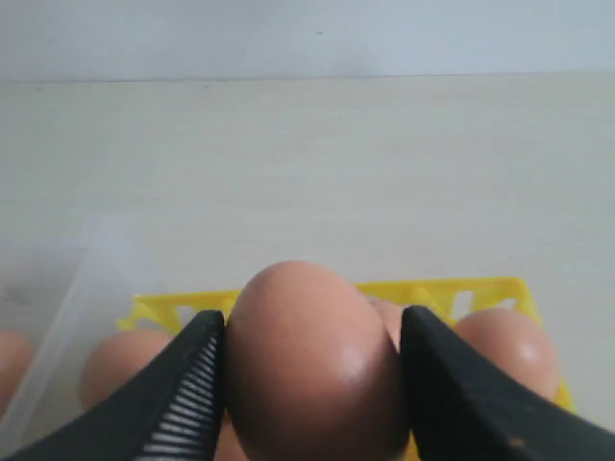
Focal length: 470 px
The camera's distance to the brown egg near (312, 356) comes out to 92mm.
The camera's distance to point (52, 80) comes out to 461mm.
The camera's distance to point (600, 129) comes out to 345mm.
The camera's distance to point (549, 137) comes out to 343mm.
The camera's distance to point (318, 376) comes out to 90mm.
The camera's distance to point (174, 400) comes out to 80mm.
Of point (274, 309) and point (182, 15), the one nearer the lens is point (274, 309).
